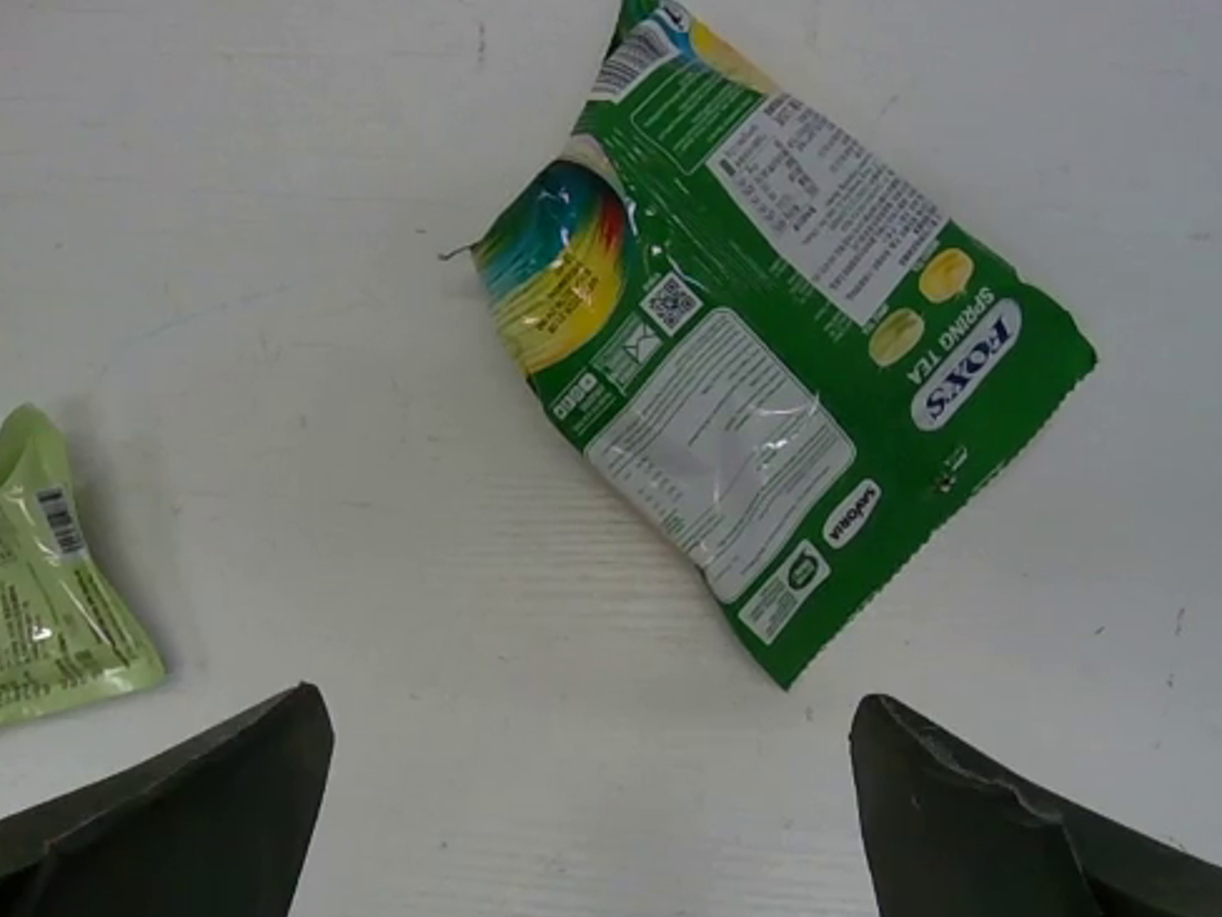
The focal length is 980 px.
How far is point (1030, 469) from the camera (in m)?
0.288
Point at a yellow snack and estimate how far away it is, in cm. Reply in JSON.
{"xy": [897, 331], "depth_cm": 26.5}
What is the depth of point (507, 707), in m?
0.292
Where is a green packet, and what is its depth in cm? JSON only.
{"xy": [792, 362], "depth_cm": 26.0}
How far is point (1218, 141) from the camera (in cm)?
29.0
